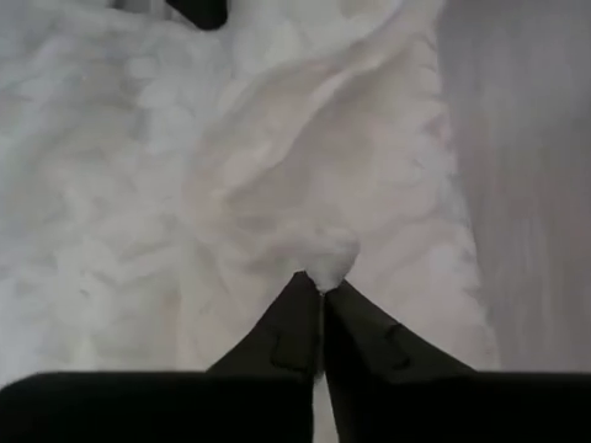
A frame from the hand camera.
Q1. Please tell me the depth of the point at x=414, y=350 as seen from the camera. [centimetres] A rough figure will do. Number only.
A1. 7

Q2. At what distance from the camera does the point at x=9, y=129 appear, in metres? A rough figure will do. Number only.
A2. 0.16

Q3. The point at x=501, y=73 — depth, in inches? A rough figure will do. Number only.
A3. 7

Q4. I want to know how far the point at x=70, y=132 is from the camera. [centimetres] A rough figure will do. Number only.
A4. 16

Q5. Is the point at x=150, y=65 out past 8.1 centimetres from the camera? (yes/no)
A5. yes

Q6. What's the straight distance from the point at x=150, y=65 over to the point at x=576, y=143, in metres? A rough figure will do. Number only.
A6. 0.19

